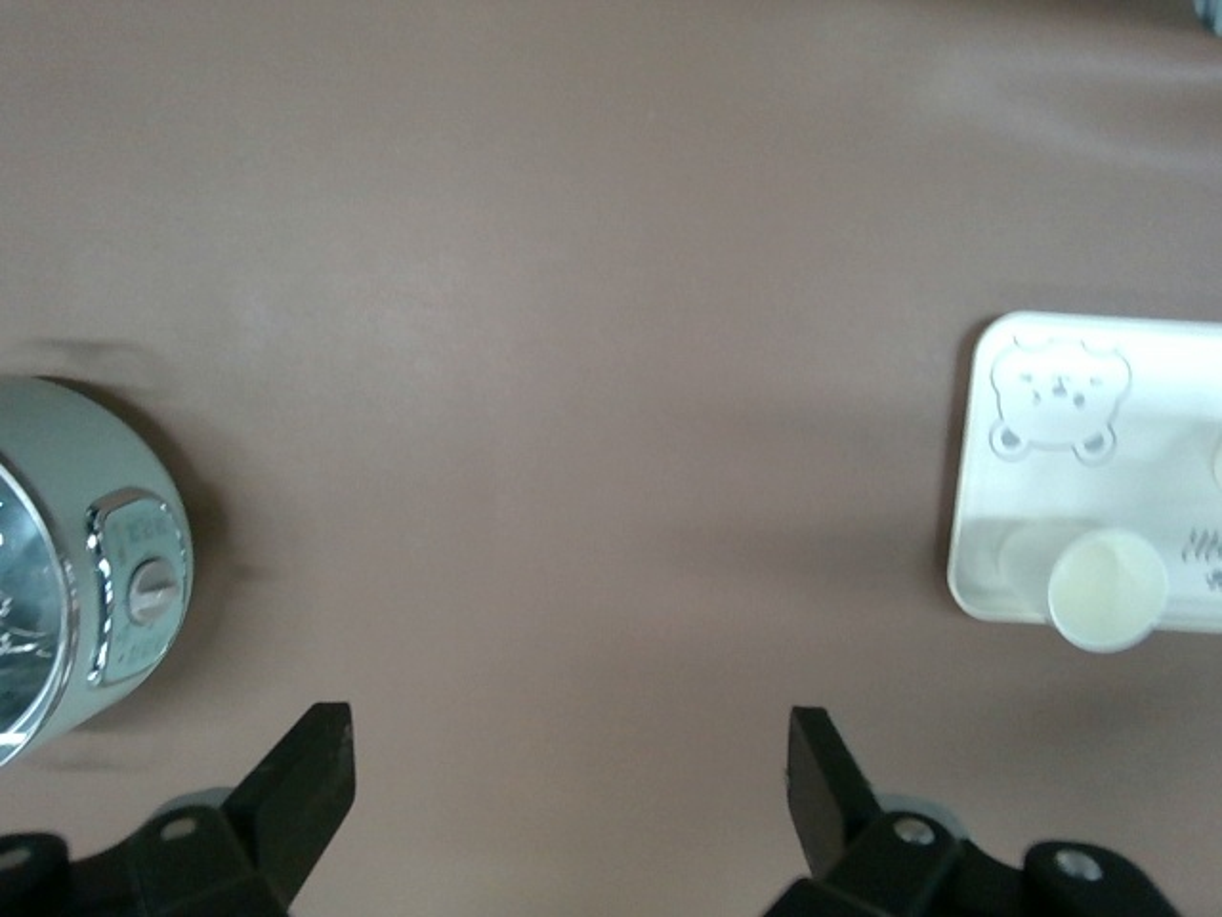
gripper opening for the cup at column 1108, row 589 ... 75 mm
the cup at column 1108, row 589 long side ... 106 mm
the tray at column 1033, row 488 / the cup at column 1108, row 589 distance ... 98 mm
